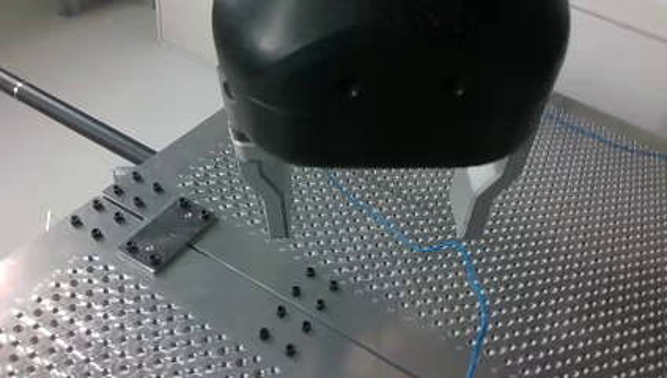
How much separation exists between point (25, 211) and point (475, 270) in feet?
4.287

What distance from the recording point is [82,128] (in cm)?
66.2

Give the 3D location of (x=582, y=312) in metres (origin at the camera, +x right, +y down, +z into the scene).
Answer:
(0.290, 0.129, 0.572)

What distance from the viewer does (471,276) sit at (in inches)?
22.08

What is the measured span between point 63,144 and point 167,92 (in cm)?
41.0

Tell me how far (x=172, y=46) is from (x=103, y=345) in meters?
1.787

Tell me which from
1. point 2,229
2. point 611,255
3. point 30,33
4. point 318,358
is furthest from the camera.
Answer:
point 30,33

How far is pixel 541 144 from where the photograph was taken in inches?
31.97

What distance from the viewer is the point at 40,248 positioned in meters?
0.483

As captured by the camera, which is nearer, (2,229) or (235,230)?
(235,230)

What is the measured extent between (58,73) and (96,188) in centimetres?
58.7

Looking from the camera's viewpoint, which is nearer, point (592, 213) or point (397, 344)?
point (397, 344)

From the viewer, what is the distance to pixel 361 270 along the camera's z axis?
548 mm

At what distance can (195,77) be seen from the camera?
188.8 centimetres

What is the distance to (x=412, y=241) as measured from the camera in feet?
1.951

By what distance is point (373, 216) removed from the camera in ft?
2.006

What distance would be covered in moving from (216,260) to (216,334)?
0.291ft

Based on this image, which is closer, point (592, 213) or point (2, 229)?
point (592, 213)

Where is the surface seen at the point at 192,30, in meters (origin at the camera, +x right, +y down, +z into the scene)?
(-0.570, -0.674, 1.870)

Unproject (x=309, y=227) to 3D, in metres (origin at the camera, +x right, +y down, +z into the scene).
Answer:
(-0.036, 0.029, 0.576)

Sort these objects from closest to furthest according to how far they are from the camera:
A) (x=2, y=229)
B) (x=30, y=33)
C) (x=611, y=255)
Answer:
(x=611, y=255) < (x=2, y=229) < (x=30, y=33)

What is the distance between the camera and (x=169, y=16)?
74.04 inches

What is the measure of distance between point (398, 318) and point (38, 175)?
1.370m
